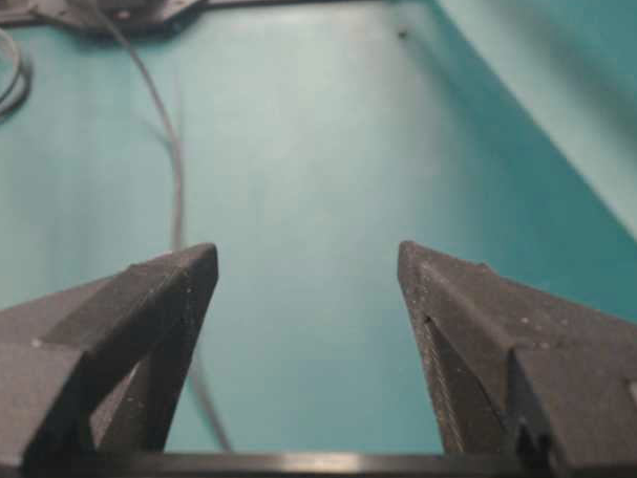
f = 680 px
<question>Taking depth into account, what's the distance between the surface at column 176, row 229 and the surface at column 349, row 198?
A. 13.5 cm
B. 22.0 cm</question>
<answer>A.</answer>
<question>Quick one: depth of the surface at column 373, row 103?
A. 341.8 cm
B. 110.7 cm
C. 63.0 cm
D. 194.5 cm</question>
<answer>C.</answer>
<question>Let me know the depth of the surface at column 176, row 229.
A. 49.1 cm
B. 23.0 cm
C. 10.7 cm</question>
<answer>A.</answer>
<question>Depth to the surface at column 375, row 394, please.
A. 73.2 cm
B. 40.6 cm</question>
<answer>B.</answer>
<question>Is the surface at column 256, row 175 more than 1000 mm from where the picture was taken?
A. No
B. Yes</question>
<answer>A.</answer>
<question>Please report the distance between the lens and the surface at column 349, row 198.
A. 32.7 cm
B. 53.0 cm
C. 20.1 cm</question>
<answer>B.</answer>
